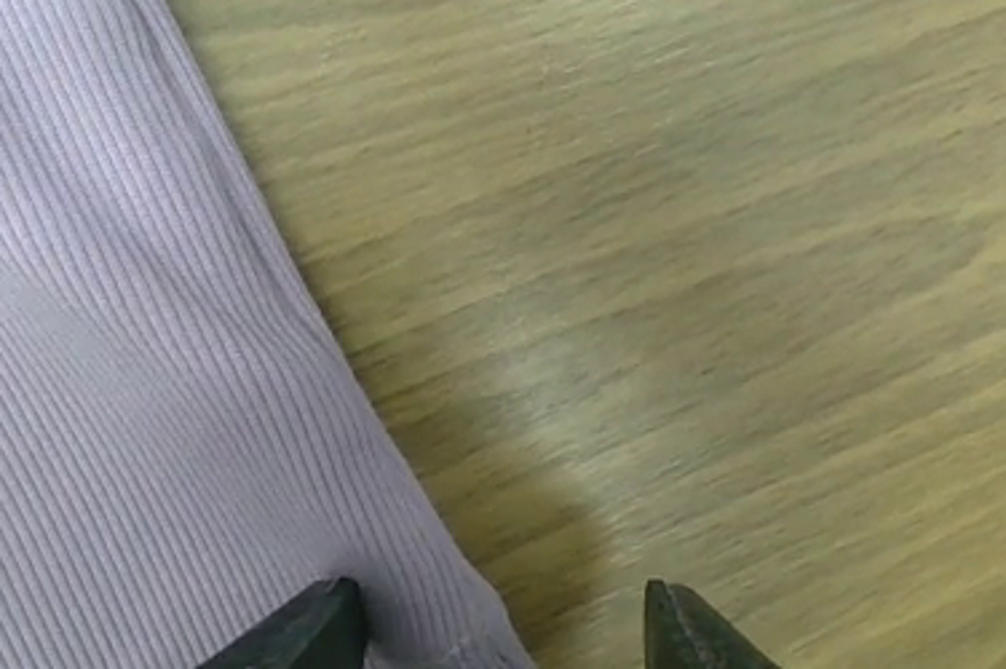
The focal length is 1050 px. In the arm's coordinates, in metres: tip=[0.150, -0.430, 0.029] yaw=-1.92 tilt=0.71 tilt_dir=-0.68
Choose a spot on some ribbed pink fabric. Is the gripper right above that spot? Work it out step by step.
Ribbed pink fabric: pixel (33, 424)
Where the gripper would land: (490, 590)
Error right in the picture ≈ -0.060 m
Error up in the picture ≈ 0.028 m
Picture right, in the arm's axes = (cos(yaw), sin(yaw)) = (cos(-1.92), sin(-1.92)) = (-0.342, -0.940)
Picture up, in the arm's axes = (-sin(yaw), cos(yaw)) = (0.940, -0.342)
Move = error right × picture right + error up × picture up = -0.060 × (-0.342, -0.940) + 0.028 × (0.940, -0.342) = (0.047, 0.047) m
Goal = tip + move = (0.150, -0.430) + (0.047, 0.047) = (0.197, -0.383) m
Length of the move = √(0.047² + 0.047²) = 0.066 m
Lined up (within 0.02 m)? 0.066 ≥ 0.02, so no
